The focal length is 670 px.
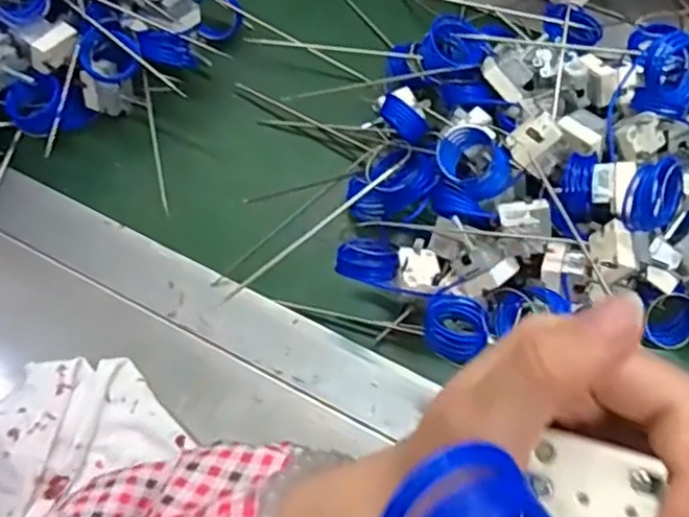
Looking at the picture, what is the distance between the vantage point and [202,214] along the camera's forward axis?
601 millimetres

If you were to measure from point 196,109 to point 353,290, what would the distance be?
8.35 inches

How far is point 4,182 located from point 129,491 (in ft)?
1.170

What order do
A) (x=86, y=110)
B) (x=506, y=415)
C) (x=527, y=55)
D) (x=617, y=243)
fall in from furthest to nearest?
(x=86, y=110) > (x=527, y=55) > (x=617, y=243) > (x=506, y=415)

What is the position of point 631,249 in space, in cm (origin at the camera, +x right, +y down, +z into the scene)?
(18.8, -0.6, 42.1)

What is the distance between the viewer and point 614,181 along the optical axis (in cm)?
43.1

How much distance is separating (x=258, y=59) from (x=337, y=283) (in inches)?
8.98

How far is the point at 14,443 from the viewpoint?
1.522 feet

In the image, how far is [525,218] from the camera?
1.475ft

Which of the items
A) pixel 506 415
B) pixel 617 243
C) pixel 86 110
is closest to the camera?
pixel 506 415

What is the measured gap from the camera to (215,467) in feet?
0.921

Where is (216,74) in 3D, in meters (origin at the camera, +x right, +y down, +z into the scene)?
(-0.112, -0.167, 0.617)

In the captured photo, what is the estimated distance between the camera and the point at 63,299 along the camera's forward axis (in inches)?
20.84

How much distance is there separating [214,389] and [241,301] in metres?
0.102

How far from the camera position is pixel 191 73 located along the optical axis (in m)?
0.606

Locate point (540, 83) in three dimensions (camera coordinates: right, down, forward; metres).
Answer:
(0.158, -0.141, 0.517)

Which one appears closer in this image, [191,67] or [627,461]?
[627,461]

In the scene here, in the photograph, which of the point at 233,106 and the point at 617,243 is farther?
the point at 233,106

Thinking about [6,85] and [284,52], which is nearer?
[6,85]

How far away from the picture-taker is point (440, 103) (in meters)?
0.538

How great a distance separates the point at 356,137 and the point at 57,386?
0.943 ft

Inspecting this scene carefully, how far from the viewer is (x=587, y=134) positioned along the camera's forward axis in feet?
1.550

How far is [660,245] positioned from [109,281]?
1.337ft
